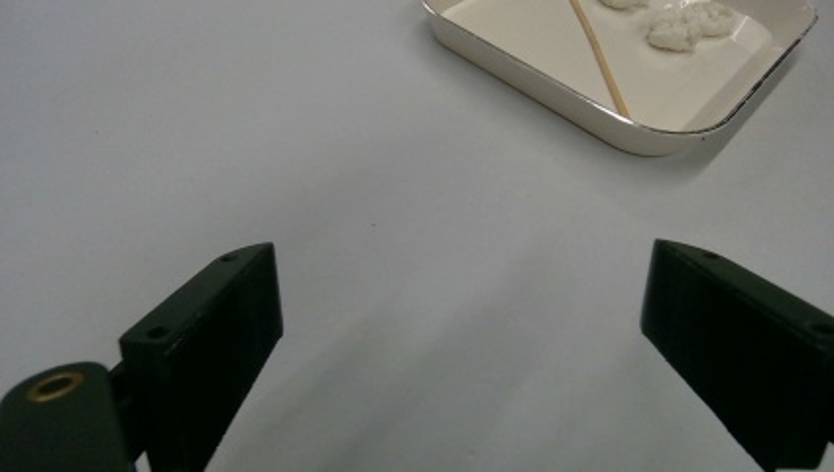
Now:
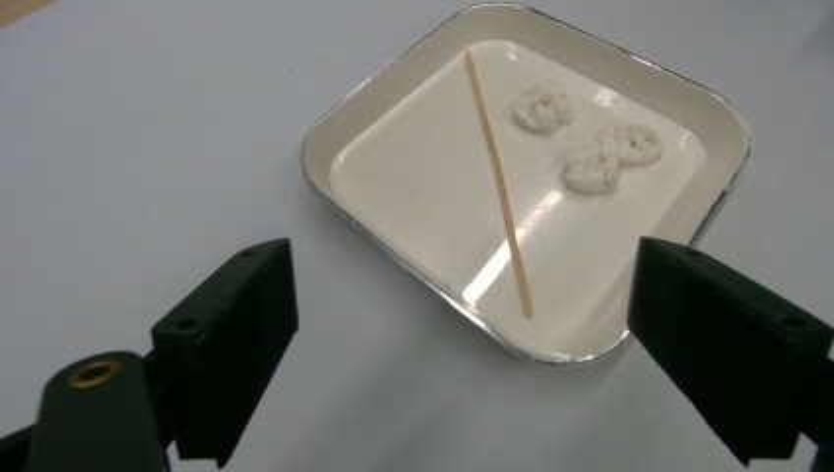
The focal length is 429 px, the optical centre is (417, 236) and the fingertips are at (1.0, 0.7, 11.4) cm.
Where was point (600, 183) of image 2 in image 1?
[684, 40]
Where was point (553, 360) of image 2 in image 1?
[666, 130]
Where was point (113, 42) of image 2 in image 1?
out of view
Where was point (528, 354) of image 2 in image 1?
[642, 123]
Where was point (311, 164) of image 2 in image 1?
[429, 1]
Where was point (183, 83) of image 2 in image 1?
out of view
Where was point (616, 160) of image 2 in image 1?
[697, 23]
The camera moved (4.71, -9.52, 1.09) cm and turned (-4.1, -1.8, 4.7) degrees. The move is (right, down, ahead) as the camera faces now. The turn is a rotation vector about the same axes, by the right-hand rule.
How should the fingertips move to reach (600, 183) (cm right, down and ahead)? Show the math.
Same point in image 1: (684, 40)
Lens distortion: small
Corrected for the turn = (684, 40) rotated by (4.1, 1.8, -4.7) degrees = (695, -26)
Parallax in y = -26 - 183 = -209 px
Pixels from centre = -26 - 236 = -262 px
Depth = (focal length * move down - pixels from centre * move ahead) / parallax = (429 * (-9.52) - (-262) * 1.09) / (-209) = (-4084.08 - (-285.58)) / (-209) = -3798.5 / (-209) = 18.2 cm
Right of the camera = (x - centre x) * depth / focal length = (600 - 417) * 18.2 / 429 = 7.8 cm
Down from the camera = (y - centre y) * depth / focal length = (183 - 236) * 18.2 / 429 = -2.2 cm
Offset = (right, down, depth) - fingertips = (7.8, -2.2, 18.2) - (1.0, 0.7, 11.4) = (6.8, -2.9, 6.8) cm
Between the fingers? no
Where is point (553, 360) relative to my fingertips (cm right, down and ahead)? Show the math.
Same point in image 1: (666, 130)
Lens distortion: small
Corrected for the turn = (666, 130) rotated by (4.1, 1.8, -4.7) degrees = (679, 73)
Parallax in y = 73 - 360 = -287 px
Pixels from centre = 73 - 236 = -163 px
Depth = (focal length * move down - pixels from centre * move ahead) / parallax = (429 * (-9.52) - (-163) * 1.09) / (-287) = (-4084.08 - (-177.67)) / (-287) = -3906.41 / (-287) = 13.6 cm
Right of the camera = (x - centre x) * depth / focal length = (553 - 417) * 13.6 / 429 = 4.3 cm
Down from the camera = (y - centre y) * depth / focal length = (360 - 236) * 13.6 / 429 = 3.9 cm
Offset = (right, down, depth) - fingertips = (4.3, 3.9, 13.6) - (1.0, 0.7, 11.4) = (3.3, 3.2, 2.2) cm
Between the fingers? no
